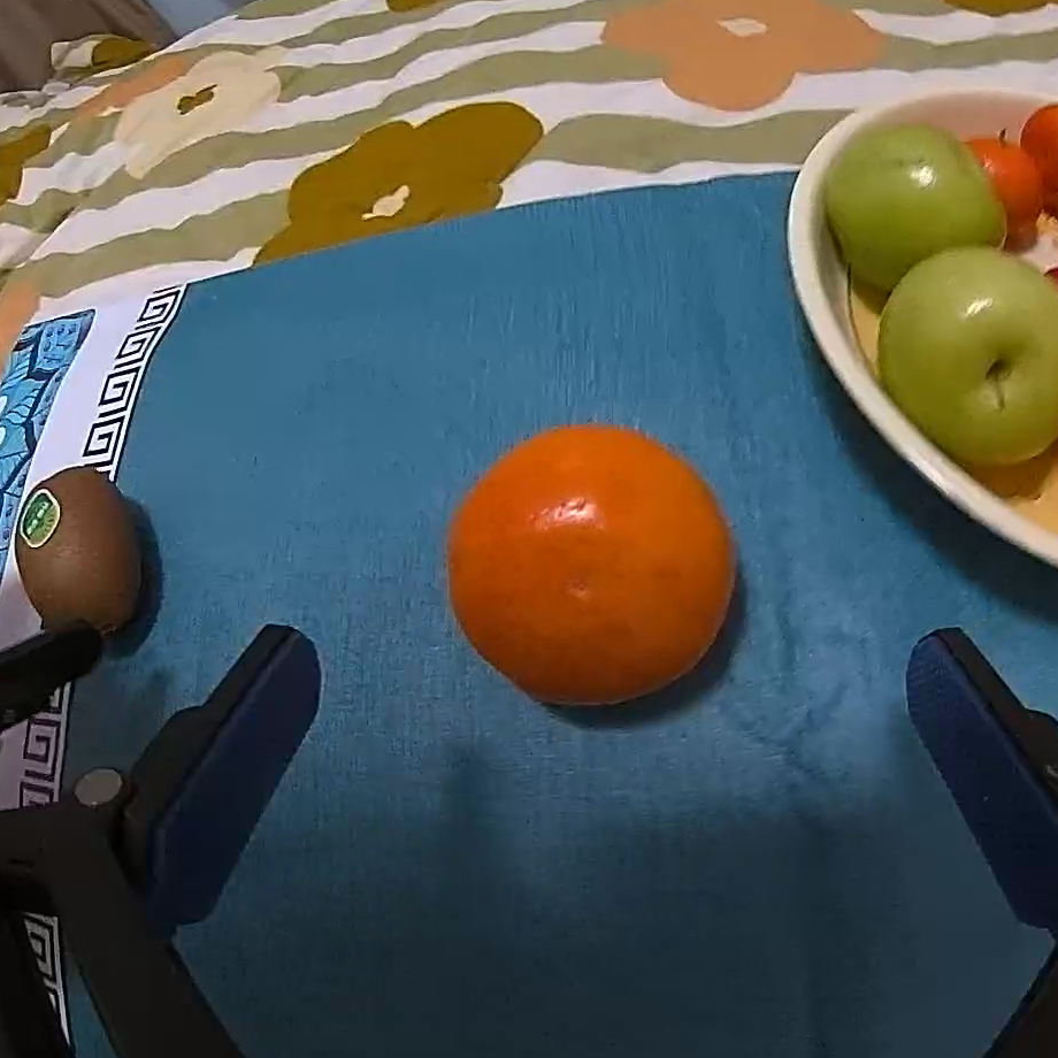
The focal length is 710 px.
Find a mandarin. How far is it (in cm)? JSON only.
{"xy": [590, 557], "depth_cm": 13.1}
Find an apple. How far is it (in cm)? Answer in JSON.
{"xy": [980, 339], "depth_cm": 13.8}
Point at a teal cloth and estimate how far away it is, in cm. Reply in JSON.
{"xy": [718, 910], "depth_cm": 13.1}
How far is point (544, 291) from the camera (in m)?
0.238
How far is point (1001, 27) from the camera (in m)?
0.600
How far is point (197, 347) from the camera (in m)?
0.255
